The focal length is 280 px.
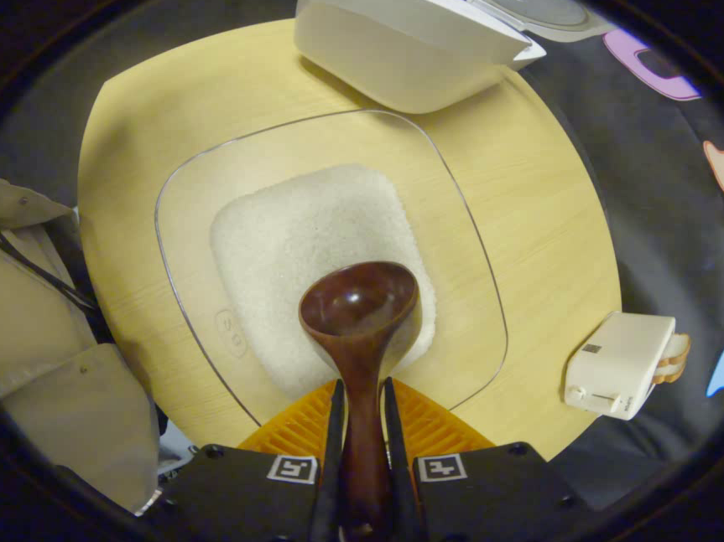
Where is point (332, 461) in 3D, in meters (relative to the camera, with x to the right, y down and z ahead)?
(-0.010, 0.071, 0.067)

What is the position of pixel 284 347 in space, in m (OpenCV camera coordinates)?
(-0.059, 0.066, 0.193)

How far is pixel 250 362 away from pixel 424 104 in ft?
1.009

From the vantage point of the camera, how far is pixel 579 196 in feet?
1.100

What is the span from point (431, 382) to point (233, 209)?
268 mm

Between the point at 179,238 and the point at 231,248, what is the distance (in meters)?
0.070

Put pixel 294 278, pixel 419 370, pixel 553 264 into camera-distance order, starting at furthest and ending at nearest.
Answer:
pixel 553 264, pixel 419 370, pixel 294 278

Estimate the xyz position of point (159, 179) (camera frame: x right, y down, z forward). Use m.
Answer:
(-0.202, -0.105, 0.196)

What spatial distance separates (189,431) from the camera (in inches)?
7.59

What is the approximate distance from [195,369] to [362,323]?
0.178 metres

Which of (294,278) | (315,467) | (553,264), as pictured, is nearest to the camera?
(315,467)

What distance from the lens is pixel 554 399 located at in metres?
0.313

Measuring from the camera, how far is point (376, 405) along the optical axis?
0.105 meters

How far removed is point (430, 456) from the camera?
6.2 centimetres

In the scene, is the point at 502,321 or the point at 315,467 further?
the point at 502,321

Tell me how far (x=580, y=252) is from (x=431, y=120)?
32.2 cm

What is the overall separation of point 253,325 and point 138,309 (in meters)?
0.133

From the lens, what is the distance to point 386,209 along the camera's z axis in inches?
8.64

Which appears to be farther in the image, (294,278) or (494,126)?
(494,126)

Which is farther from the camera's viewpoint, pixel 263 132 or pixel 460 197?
pixel 460 197

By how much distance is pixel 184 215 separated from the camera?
0.204 metres

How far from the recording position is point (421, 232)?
256 mm

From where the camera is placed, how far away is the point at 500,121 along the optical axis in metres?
0.296
